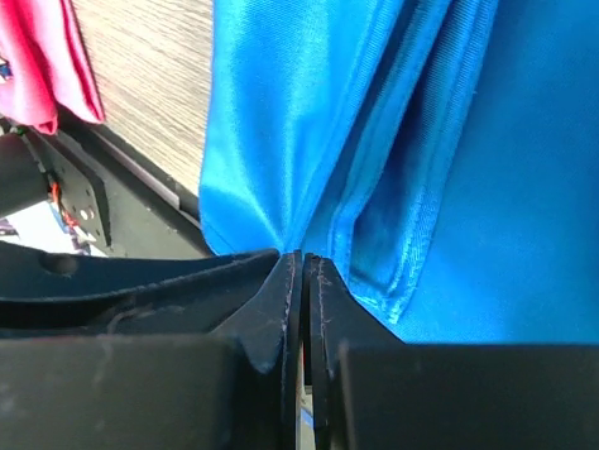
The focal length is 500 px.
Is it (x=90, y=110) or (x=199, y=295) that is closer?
(x=199, y=295)

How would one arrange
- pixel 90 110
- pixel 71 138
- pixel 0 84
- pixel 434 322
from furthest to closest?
pixel 71 138, pixel 0 84, pixel 90 110, pixel 434 322

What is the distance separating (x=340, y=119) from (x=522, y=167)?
0.166 ft

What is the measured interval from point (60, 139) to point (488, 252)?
1.171ft

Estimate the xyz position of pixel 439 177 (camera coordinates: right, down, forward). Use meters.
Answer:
(0.039, -0.013, 0.136)

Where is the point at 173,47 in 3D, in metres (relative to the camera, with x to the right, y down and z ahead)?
(-0.056, -0.079, 0.219)

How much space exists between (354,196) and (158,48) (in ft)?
0.44

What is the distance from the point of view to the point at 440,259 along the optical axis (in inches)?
5.90

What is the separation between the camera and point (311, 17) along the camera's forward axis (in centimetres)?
13.8

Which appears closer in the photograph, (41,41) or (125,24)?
(125,24)

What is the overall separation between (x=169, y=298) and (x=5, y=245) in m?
0.04

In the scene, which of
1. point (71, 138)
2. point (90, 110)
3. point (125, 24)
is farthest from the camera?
point (71, 138)

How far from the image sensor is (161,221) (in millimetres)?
315

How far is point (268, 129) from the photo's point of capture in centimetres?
16.5

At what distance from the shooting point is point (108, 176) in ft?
1.14

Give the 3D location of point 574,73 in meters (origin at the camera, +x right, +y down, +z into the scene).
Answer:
(0.059, -0.033, 0.103)

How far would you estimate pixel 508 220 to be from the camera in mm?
128

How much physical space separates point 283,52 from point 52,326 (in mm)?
98

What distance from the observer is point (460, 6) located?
0.11 metres

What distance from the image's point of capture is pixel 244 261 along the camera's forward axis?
0.16 metres

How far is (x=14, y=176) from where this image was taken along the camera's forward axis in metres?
0.40

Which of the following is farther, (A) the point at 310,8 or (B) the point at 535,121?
(A) the point at 310,8

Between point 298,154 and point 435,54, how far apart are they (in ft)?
0.18
